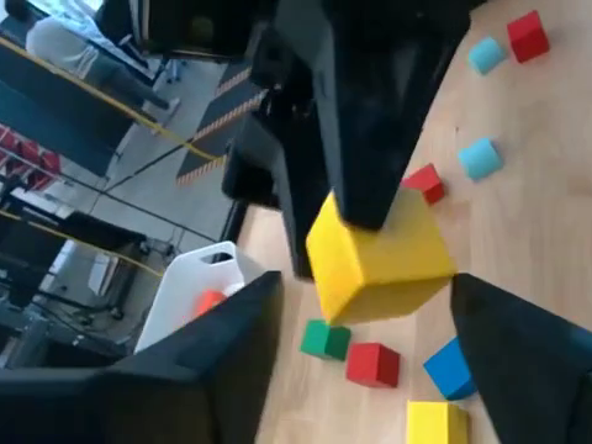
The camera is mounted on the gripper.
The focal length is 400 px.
Measured point to point, the point at 433,379 and the cube seen at 380,262 are 20.8 cm apart.
Measured point to point, the point at 157,307 and the point at 237,186 are 32.3 cm apart.
The camera sees the point at 157,307 at a depth of 48.8 cm.
The distance of the point at 535,210 from the point at 151,156 is about 446.8 cm.
The picture puts the point at 535,210 at a depth of 29.6 cm.
Comparing how far the cube seen at 380,262 and the point at 433,379 are from the camera, the nearer is the cube seen at 380,262.
The scene depth at the point at 151,156 is 437.0 cm.
Measured from the camera, the point at 407,19 is 12.1 cm away.
